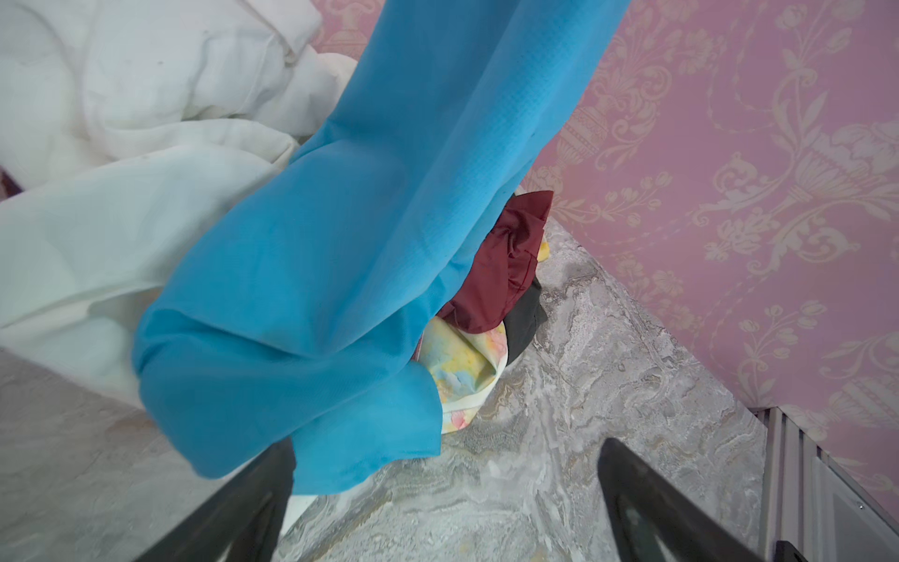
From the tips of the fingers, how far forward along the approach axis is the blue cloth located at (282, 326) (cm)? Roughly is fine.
7 cm

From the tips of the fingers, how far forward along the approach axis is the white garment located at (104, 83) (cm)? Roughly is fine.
14 cm

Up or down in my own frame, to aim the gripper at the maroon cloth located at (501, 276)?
down

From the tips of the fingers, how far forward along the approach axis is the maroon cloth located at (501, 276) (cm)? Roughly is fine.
27 cm

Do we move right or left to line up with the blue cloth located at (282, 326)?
left

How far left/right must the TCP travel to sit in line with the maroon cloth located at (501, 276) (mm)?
right: 69 mm

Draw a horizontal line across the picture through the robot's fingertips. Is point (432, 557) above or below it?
below

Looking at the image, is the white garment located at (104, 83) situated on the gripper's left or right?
left

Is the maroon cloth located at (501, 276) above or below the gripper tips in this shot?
above

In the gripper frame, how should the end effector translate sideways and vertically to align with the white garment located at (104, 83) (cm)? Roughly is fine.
left: 19 cm, up: 10 cm

